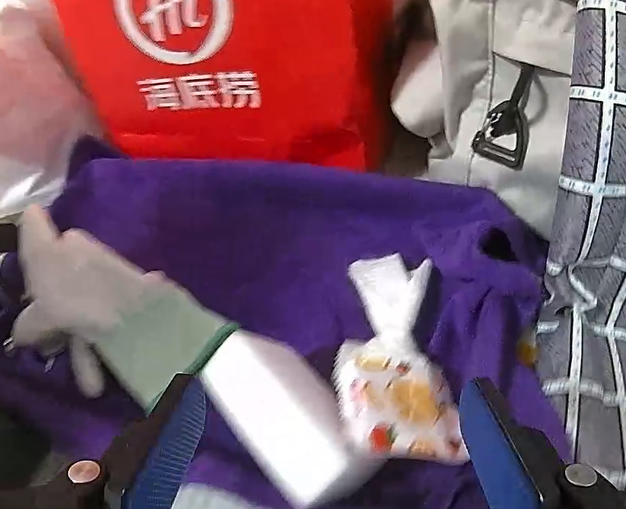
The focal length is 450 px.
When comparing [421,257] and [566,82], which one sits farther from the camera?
[421,257]

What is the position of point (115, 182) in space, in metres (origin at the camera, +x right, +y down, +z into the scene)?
(-0.162, -0.060, 0.344)

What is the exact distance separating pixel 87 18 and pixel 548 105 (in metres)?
0.310

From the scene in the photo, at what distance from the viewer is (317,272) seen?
11.16 inches

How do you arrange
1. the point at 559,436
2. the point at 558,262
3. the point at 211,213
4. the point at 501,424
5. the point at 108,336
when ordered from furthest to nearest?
the point at 211,213 > the point at 108,336 > the point at 558,262 > the point at 559,436 > the point at 501,424

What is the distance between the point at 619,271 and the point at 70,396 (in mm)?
318

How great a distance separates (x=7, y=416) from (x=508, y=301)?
275 millimetres

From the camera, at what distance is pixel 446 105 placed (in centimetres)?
26.3

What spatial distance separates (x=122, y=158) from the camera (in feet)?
1.179

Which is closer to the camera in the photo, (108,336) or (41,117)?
(108,336)

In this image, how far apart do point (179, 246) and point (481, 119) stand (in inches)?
8.69

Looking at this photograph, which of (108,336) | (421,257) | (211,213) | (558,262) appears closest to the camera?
(558,262)

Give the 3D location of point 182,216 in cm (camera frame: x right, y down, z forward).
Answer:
(-9.8, -2.8, 32.9)

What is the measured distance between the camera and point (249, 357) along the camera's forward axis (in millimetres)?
190

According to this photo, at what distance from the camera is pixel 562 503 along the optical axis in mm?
64

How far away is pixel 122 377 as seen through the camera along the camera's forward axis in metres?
0.234

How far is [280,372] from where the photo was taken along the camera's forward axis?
18.4 centimetres

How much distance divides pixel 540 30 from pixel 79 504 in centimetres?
26.6

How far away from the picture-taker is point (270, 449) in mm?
167

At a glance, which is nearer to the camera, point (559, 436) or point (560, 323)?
point (559, 436)

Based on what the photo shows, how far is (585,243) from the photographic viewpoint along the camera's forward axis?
0.189 metres

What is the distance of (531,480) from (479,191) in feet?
0.720

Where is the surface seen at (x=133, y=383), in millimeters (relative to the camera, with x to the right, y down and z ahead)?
(-101, 71, 232)
